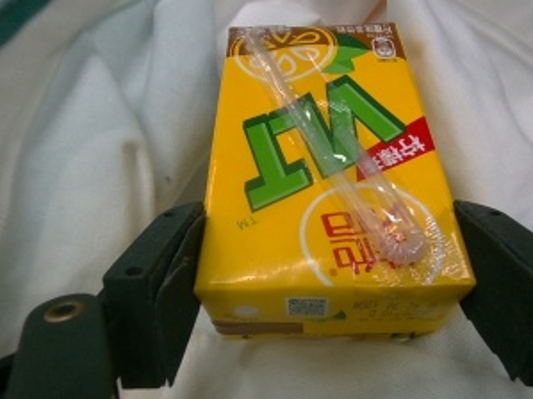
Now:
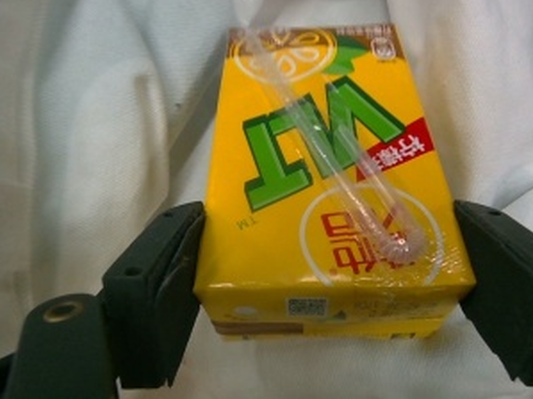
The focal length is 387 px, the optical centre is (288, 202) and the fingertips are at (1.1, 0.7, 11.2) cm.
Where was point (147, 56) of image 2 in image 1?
[137, 126]
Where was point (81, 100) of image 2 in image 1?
[66, 166]
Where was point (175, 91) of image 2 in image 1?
[165, 161]
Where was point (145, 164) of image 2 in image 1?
[128, 233]
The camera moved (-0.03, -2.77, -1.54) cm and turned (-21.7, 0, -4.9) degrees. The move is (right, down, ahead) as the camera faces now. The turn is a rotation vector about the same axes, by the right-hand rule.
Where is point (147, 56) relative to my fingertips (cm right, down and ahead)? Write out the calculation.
Match in image 1: (137, 126)
Lens distortion: small
Without the rotation = (137, 126) rotated by (21.7, 0, 4.9) degrees = (126, -64)
Parallax in y = -64 - 56 = -120 px
Pixels from centre = -64 - 202 = -266 px
Depth = (focal length * move down - pixels from centre * move ahead) / parallax = (387 * (-2.77) - (-266) * (-1.54)) / (-120) = (-1071.99 - 409.64) / (-120) = -1481.63 / (-120) = 12.3 cm
Right of the camera = (x - centre x) * depth / focal length = (147 - 288) * 12.3 / 387 = -4.5 cm
Down from the camera = (y - centre y) * depth / focal length = (56 - 202) * 12.3 / 387 = -4.6 cm
From the fingertips = (right, down, depth) - fingertips = (-4.5, -4.6, 12.3) - (1.1, 0.7, 11.2) = (-5.6, -5.3, 1.1) cm
Is that point where the fingertips would close? no
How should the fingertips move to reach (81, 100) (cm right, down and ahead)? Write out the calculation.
Match in image 1: (66, 166)
Lens distortion: small
Without the rotation = (66, 166) rotated by (21.7, 0, 4.9) degrees = (49, -18)
Parallax in y = -18 - 100 = -118 px
Pixels from centre = -18 - 202 = -220 px
Depth = (focal length * move down - pixels from centre * move ahead) / parallax = (387 * (-2.77) - (-220) * (-1.54)) / (-118) = (-1071.99 - 338.8) / (-118) = -1410.79 / (-118) = 12.0 cm
Right of the camera = (x - centre x) * depth / focal length = (81 - 288) * 12.0 / 387 = -6.4 cm
Down from the camera = (y - centre y) * depth / focal length = (100 - 202) * 12.0 / 387 = -3.2 cm
From the fingertips = (right, down, depth) - fingertips = (-6.4, -3.2, 12.0) - (1.1, 0.7, 11.2) = (-7.5, -3.9, 0.8) cm
Is that point where the fingertips would close? no
